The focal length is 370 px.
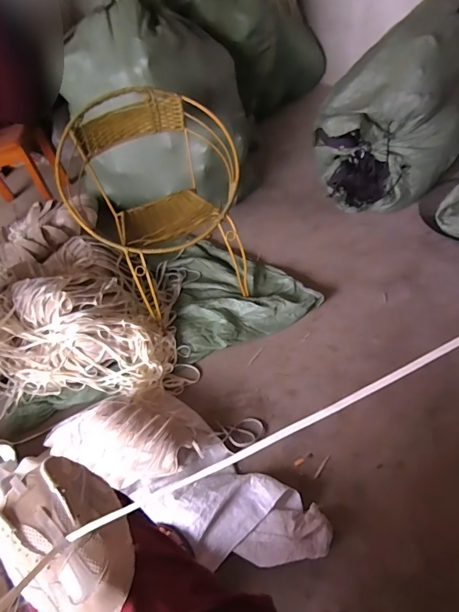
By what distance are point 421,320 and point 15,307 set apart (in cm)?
127.9

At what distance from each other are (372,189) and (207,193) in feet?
2.312

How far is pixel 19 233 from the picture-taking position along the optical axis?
143.0 cm

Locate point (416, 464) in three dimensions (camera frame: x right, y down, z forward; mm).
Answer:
(460, 391, 921)

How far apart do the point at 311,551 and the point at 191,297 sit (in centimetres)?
85.0

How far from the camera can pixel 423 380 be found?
1.048 m

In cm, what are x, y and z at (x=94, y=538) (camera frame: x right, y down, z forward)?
(-16.0, 27.4, 44.1)

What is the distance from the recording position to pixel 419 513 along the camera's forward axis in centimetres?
86.0

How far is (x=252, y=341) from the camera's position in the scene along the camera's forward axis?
123.0 cm

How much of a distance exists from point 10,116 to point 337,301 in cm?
155.3

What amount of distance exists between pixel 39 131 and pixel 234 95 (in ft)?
3.164

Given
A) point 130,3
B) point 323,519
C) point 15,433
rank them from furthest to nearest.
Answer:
1. point 130,3
2. point 15,433
3. point 323,519

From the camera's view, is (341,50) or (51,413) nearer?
(51,413)

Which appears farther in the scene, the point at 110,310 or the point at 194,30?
the point at 194,30

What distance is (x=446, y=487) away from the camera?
0.886 meters

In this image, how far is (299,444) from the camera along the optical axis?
974 mm

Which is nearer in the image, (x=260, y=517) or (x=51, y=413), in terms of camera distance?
(x=260, y=517)

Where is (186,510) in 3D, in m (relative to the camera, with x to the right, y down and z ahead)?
(-0.100, 0.473, 0.867)

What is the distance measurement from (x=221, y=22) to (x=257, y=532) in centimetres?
176.7

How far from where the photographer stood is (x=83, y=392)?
1.122 meters

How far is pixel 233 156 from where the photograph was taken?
46.13 inches

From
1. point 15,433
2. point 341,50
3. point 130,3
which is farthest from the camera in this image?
point 341,50

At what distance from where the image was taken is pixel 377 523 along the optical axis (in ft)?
2.783
